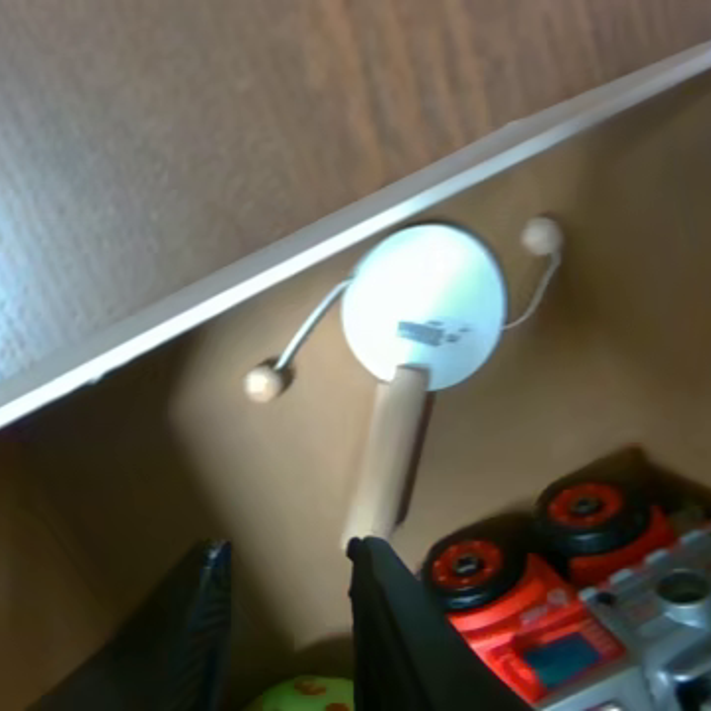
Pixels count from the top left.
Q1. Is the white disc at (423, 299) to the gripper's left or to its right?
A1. Right

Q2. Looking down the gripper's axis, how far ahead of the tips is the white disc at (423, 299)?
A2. 11.9 cm

